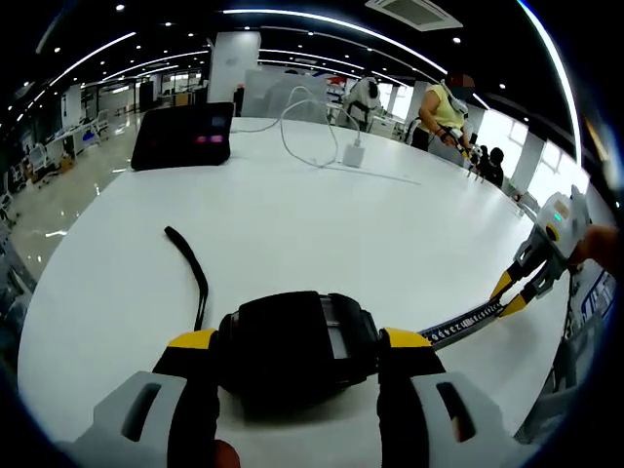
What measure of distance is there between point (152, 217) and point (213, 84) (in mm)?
4665

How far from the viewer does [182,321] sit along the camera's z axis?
0.146 metres

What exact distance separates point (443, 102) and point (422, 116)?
0.203 m

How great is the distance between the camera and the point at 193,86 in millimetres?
3437

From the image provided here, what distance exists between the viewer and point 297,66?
4.567 m

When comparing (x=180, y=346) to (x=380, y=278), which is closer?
(x=180, y=346)

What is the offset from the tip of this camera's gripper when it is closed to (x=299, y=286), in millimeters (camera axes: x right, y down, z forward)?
(-10, -9, 83)

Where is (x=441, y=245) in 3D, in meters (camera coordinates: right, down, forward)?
(0.231, 0.015, 0.297)

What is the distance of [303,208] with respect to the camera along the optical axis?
305 millimetres

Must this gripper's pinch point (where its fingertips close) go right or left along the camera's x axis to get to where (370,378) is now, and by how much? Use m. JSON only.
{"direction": "right", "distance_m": 0.049}

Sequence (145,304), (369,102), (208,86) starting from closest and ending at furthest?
(145,304) → (369,102) → (208,86)

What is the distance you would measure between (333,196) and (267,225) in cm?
14.2

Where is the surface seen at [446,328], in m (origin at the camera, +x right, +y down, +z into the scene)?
(0.148, 0.097, 0.164)

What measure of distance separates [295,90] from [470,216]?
1015mm

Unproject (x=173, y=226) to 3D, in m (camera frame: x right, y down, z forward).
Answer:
(-0.175, -0.013, 0.231)

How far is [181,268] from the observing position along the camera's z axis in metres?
0.187

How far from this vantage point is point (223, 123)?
355mm

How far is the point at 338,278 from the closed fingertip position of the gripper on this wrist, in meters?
0.103

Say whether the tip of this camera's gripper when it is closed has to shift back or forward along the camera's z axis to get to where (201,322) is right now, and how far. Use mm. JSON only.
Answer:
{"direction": "forward", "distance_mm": 28}

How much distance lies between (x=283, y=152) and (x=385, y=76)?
6.746 meters

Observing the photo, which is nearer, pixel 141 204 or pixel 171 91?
pixel 141 204

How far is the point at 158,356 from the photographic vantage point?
0.368ft

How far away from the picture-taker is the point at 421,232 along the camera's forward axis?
31.2cm

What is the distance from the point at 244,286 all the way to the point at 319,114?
1105 mm

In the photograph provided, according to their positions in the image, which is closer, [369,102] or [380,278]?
[380,278]

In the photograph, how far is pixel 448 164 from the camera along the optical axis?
102.7 centimetres

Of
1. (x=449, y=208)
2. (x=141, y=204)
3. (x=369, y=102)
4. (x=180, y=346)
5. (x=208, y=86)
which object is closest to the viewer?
(x=180, y=346)
